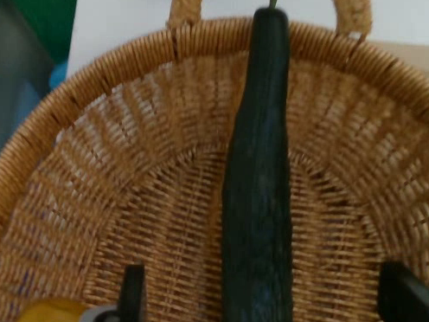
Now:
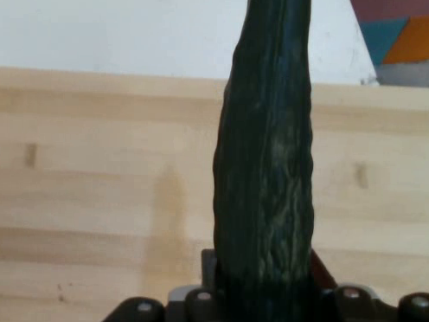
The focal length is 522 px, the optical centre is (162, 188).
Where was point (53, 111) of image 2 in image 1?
out of view
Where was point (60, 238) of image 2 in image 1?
out of view
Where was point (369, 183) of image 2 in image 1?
out of view
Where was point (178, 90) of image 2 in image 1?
out of view
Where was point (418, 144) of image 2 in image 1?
out of view
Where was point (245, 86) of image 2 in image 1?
moved
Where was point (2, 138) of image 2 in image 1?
out of view
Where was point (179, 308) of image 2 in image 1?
on the gripper
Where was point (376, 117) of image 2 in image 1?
out of view
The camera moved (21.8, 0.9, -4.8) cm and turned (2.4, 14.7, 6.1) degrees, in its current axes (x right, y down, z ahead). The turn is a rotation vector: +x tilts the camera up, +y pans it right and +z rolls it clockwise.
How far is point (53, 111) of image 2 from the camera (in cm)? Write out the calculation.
In image 1: out of view, so can't triangulate
Depth by eye ≈ 41.9 cm
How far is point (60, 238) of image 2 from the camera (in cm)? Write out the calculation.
In image 1: out of view, so can't triangulate
Depth by eye ≈ 37.4 cm
